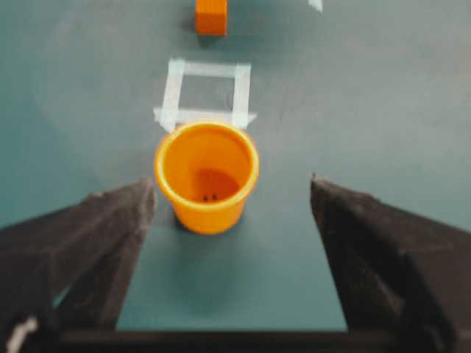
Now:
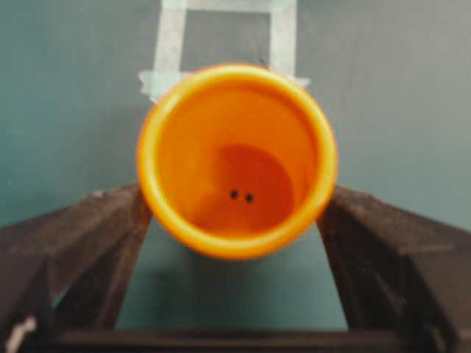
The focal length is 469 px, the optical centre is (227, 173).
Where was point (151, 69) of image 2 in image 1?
[160, 107]
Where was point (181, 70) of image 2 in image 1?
[179, 109]
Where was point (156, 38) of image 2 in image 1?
[164, 90]
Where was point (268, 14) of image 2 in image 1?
[233, 78]
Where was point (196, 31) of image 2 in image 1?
[188, 87]
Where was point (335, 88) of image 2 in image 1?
[271, 121]
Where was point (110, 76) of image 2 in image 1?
[136, 111]
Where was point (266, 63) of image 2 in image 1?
[231, 106]
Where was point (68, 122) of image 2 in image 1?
[110, 137]
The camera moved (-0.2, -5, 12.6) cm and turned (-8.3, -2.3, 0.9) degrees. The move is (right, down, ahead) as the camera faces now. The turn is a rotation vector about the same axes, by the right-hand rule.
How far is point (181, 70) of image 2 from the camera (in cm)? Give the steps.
Same point in image 1: (179, 109)
Lens distortion: small
Corrected for the turn = (179, 109) rotated by (8.3, 2.3, -0.9) degrees = (195, 39)
Shift in y = 39 − 70 = -31 px
Pixels from centre = 39 − 173 = -134 px
Depth = (focal length × move down − pixels from centre × move ahead) ÷ shift = (469 × (-5) − (-134) × 12.6) ÷ (-31) = (-2345 − (-1688.4)) ÷ (-31) = -656.6 ÷ (-31) = 21.2 cm
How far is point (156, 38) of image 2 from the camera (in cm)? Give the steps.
Same point in image 1: (164, 90)
Lens distortion: small
Corrected for the turn = (164, 90) rotated by (8.3, 2.3, -0.9) degrees = (179, 19)
Shift in x = 179 − 156 = 23 px
Pixels from centre = 179 − 227 = -48 px
Depth = (focal length × move right − pixels from centre × move ahead) ÷ shift = (469 × (-0.2) − (-48) × 12.6) ÷ 23 = (-93.8 − (-604.8)) ÷ 23 = 511 ÷ 23 = 22.2 cm
